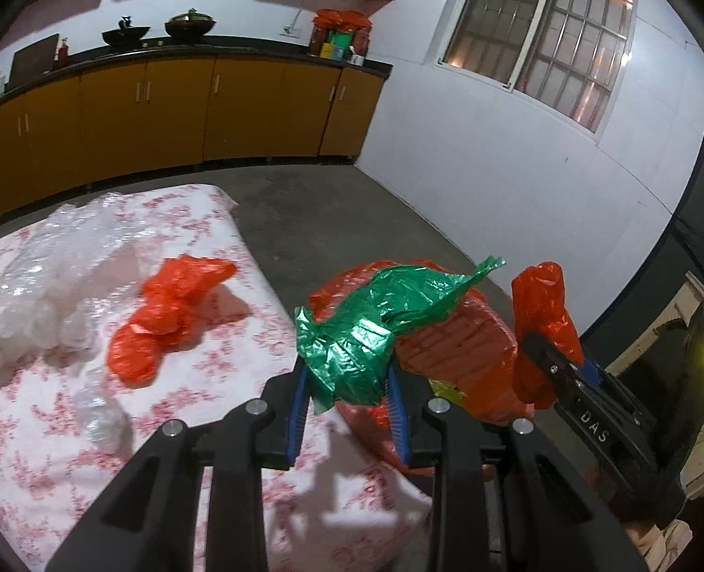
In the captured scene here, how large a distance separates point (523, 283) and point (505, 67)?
1828 millimetres

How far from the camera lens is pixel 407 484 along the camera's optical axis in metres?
0.190

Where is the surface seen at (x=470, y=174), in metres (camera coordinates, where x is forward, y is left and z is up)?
(1.395, -0.661, 0.619)

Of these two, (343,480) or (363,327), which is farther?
(343,480)

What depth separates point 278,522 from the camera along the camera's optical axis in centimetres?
13.7

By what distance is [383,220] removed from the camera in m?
1.558

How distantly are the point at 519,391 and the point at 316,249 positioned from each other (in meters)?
1.080

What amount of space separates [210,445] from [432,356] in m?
0.435

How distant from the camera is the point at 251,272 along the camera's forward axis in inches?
12.05

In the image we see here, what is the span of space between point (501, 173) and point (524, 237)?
1.156 feet

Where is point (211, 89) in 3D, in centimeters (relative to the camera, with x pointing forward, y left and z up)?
(108.9, 73.7, 103.8)

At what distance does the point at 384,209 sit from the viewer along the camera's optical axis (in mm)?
1668

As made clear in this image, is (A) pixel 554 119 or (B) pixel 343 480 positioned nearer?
(B) pixel 343 480

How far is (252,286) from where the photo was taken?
289 mm

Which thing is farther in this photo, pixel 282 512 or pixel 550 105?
pixel 550 105

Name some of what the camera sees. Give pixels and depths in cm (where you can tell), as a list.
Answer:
- floral tablecloth (50, 445)
- small clear scrap (101, 417)
- crumpled green plastic bag (373, 334): 10.4 cm

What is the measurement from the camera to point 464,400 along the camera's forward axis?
1.279 feet

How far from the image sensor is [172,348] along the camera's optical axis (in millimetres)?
209
